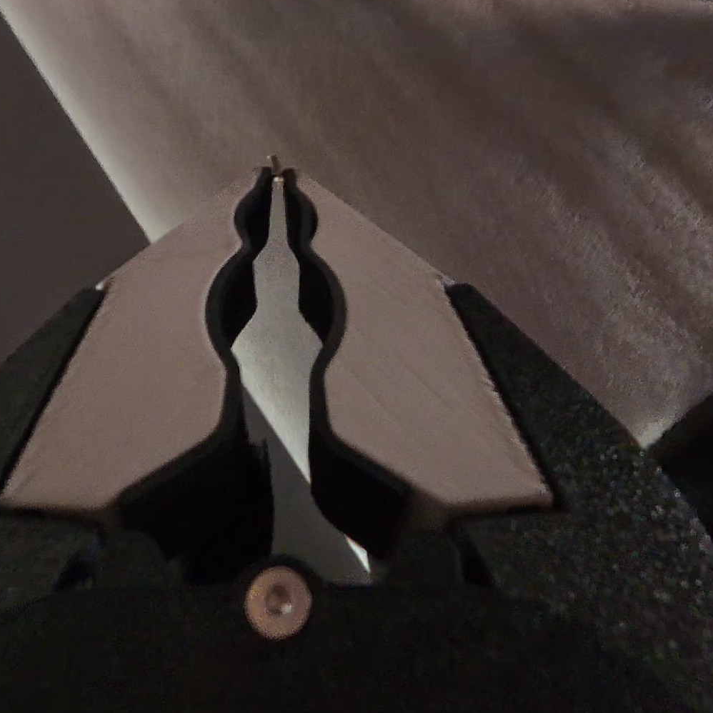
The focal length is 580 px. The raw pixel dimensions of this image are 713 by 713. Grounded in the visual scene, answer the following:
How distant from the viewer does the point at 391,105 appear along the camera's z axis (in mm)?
182

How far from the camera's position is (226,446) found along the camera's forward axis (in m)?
0.073

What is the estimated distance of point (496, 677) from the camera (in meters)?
0.056

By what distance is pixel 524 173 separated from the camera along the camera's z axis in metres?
0.185

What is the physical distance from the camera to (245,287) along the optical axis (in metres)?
0.102

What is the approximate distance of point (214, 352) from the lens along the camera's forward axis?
8.2 centimetres

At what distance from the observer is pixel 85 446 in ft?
0.229

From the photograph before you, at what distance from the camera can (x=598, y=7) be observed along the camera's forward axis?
0.638ft

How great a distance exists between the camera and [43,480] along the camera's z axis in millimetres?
66
